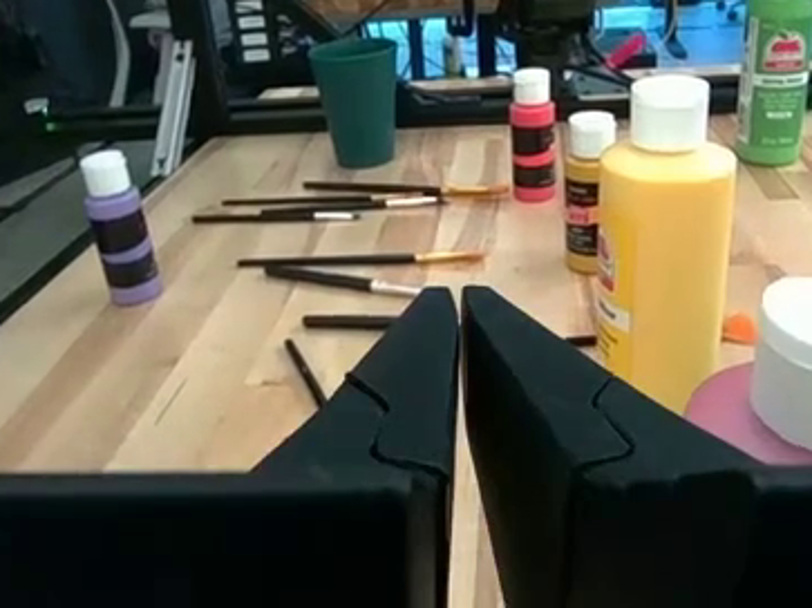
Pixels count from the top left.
Compared with the purple bottle at (115, 197), does the white cap at (669, 95) have more room between it and the photo's bottom edge?
Answer: Yes
A robot must accept the correct claim about distance to the camera. Which does it accept: the tall yellow bottle at (669, 173) is nearer or the purple bottle at (115, 197) is nearer?
Answer: The tall yellow bottle is nearer
If this image were displayed normally, would the purple bottle at (115, 197) show up on the left or right half?
Answer: Left
From the camera's view, to which side is the purple bottle at (115, 197) displaced from the gripper, left or right?
Answer: Left
After giving the photo a quarter turn to the right, is the gripper above or below the tall yellow bottle at (669, 173)?
Answer: Above
If I nudge the tall yellow bottle at (669, 173) horizontally to increase its separation from the gripper, does it move right or left?
Answer: Right
